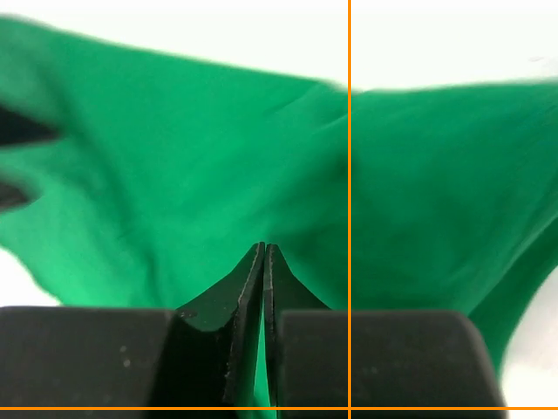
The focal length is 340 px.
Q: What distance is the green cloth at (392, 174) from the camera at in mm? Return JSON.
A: {"result_mm": 119}
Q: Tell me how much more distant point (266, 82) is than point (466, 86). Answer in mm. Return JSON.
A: {"result_mm": 41}
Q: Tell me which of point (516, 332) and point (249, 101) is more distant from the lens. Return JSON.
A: {"result": "point (249, 101)"}
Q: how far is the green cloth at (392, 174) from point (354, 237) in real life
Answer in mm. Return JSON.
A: {"result_mm": 30}
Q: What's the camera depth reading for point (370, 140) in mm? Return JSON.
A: {"result_mm": 119}
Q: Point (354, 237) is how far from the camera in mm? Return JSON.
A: {"result_mm": 136}
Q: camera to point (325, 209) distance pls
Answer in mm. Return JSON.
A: {"result_mm": 139}
